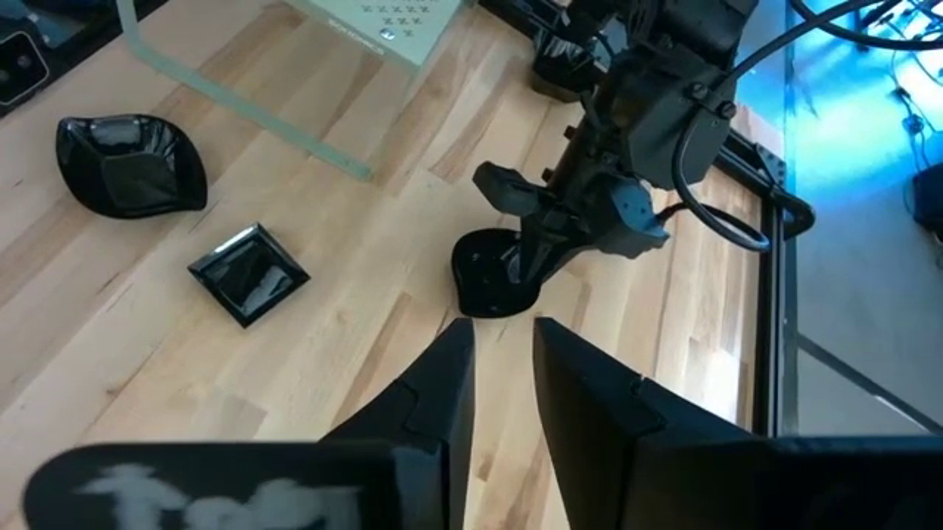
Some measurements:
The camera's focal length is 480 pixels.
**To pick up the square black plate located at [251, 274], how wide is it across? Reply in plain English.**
About 6.0 centimeters, judging by the image.

